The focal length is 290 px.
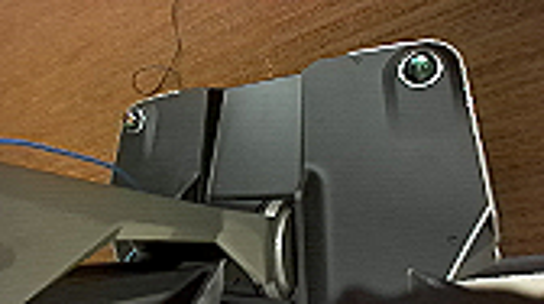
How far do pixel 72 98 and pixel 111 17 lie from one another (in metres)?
0.314

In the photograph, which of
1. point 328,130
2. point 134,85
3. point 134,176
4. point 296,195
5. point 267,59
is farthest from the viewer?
point 134,85

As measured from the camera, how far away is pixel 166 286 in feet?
0.689

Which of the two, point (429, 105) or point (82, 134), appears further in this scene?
point (82, 134)

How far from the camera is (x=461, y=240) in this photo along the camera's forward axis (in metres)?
0.347

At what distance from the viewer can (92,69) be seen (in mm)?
1022

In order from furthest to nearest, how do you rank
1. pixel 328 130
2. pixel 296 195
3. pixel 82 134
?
pixel 82 134 > pixel 328 130 > pixel 296 195

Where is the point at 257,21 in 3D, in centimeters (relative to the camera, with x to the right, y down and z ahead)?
(-3.8, -35.2, 78.3)

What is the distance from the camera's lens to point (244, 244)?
0.309m

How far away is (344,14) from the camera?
26.83 inches

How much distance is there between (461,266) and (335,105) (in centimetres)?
26.6

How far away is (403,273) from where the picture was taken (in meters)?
0.359

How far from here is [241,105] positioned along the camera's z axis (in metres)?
0.579

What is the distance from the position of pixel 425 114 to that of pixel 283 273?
0.931 ft

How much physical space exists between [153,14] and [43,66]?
0.567 metres

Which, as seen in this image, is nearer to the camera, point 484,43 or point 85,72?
point 484,43

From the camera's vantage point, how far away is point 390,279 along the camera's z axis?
14.19 inches

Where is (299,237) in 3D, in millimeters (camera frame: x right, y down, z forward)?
(36, 112, 380)

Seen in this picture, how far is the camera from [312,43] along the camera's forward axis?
73.6cm

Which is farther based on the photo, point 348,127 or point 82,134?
point 82,134

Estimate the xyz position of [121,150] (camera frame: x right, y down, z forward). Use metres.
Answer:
(-0.315, -0.003, 0.614)

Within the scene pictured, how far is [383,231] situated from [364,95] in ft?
0.650

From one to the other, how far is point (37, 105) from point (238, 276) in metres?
1.174
